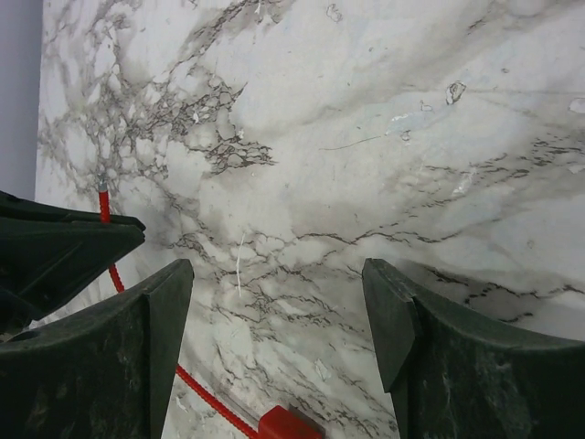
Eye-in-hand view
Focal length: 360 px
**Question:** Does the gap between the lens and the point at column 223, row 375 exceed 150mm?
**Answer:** yes

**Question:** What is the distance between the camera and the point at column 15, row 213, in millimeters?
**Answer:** The camera is 224mm from the point at column 15, row 213.

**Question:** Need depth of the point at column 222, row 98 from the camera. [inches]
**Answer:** 9.5in.

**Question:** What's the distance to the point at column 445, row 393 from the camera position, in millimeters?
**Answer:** Maybe 73mm.

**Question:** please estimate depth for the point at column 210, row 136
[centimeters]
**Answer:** Its depth is about 25.1cm.

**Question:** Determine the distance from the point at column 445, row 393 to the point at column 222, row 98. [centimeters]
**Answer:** That's roughly 22.0cm.

